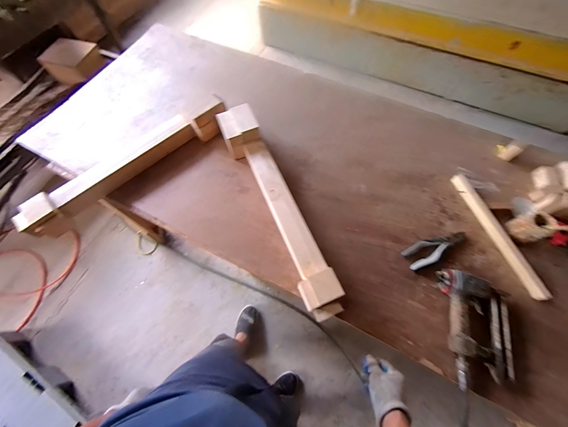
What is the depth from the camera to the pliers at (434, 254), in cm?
70.0
